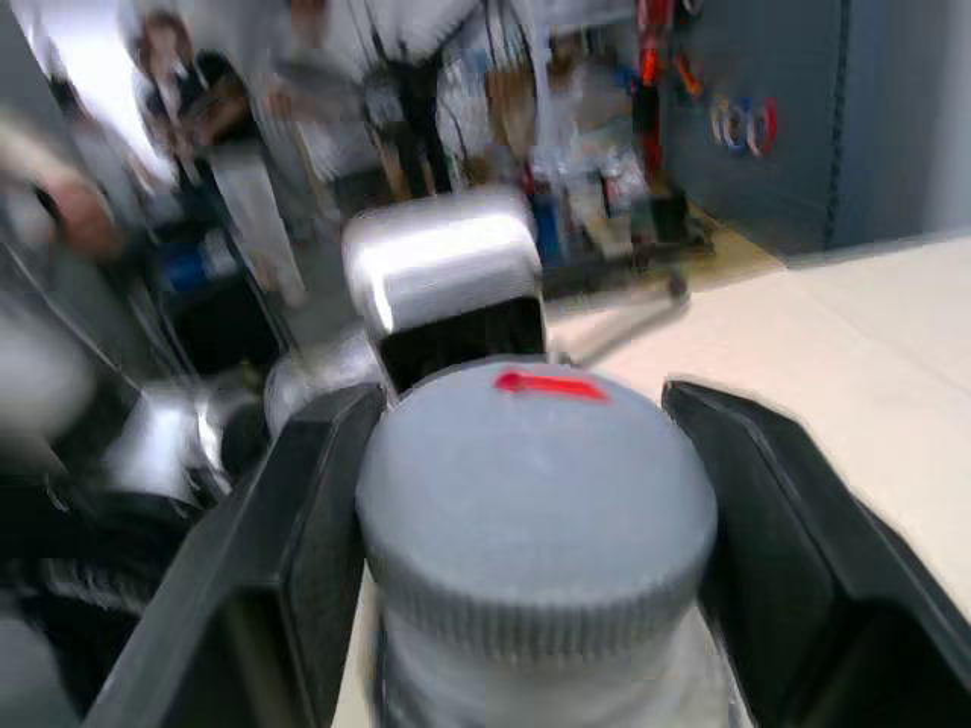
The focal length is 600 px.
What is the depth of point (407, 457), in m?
0.079
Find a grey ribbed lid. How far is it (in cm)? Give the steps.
Position in the image: (537, 522)
Edges: (368, 454), (699, 572)
Span in pixels = √((699 - 368)² + (572 - 454)²) = 351 px
Actual span ≈ 4.4 cm
Distance from the camera = focal length × actual span / span in pixels = 600 × 4.4 / 351 = 7.5 cm
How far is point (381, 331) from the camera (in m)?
0.134
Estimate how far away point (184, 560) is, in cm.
6.1
